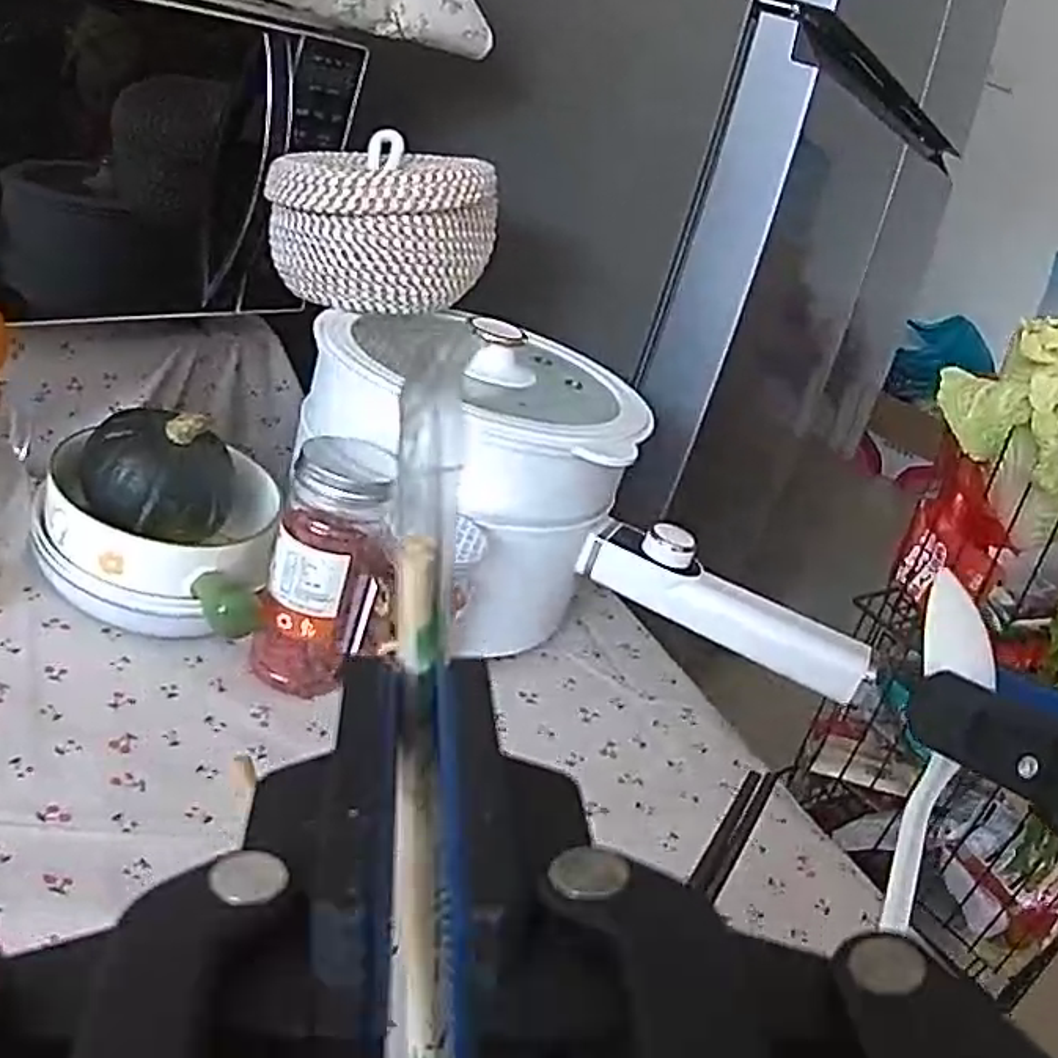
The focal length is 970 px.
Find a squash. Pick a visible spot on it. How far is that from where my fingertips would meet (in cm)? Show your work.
Where the fingertips would meet: at (411, 696), depth ≈ 13.1 cm
Squash: at (154, 472), depth ≈ 55.9 cm
Forward = object depth - fingertip depth = 55.9 - 13.1 = 42.8 cm
Right of the fingertips ≈ -15.3 cm
Down from the fingertips ≈ -1.8 cm
Distance = sqrt(forward^2 + right^2 + down^2) = sqrt(42.8^2 + (-15.3)^2 + (-1.8)^2) = 45.5 cm
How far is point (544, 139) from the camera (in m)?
0.87
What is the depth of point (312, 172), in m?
0.63
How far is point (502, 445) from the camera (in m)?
0.55
